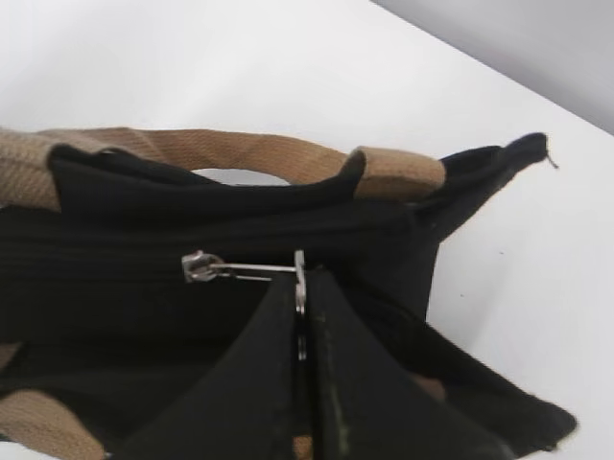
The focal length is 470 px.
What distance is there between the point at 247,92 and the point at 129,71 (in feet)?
0.284

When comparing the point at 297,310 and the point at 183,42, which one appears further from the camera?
the point at 183,42

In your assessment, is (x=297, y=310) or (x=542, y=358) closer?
(x=297, y=310)

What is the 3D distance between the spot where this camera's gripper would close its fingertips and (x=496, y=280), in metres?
0.221

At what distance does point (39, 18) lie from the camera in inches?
13.91

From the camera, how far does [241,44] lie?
1.170 ft

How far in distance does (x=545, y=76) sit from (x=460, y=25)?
0.271 feet

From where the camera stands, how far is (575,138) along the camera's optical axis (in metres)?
0.359

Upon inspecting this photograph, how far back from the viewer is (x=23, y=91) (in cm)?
33.2

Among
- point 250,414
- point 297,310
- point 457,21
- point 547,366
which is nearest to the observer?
point 250,414

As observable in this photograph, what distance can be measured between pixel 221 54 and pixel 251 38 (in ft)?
0.087

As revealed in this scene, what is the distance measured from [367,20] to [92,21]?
0.211 meters

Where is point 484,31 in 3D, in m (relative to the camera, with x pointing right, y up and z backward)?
(0.147, 0.153, -0.398)

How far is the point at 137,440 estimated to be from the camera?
0.058 meters

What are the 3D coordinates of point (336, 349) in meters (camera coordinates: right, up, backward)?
(0.005, -0.024, -0.083)

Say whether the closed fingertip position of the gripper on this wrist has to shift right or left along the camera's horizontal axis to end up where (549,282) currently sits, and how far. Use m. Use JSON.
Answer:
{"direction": "right", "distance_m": 0.157}

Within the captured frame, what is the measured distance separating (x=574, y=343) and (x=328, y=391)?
0.281 meters

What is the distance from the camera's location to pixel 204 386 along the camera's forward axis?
7.2 centimetres

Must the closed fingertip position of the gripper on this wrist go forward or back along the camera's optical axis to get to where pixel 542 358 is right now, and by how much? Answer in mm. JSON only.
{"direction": "forward", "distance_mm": 167}

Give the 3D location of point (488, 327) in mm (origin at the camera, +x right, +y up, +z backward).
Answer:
(111, -71, -293)

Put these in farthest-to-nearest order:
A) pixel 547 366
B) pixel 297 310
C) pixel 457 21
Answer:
pixel 457 21 > pixel 547 366 > pixel 297 310

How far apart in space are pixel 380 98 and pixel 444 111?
0.165 ft

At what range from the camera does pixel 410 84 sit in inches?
13.97

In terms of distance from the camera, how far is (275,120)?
1.104 feet

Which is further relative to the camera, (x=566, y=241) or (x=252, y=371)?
(x=566, y=241)

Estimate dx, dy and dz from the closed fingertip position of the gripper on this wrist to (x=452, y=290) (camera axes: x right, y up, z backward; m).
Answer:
(0.093, -0.025, -0.181)

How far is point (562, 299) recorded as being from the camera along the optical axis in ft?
0.998
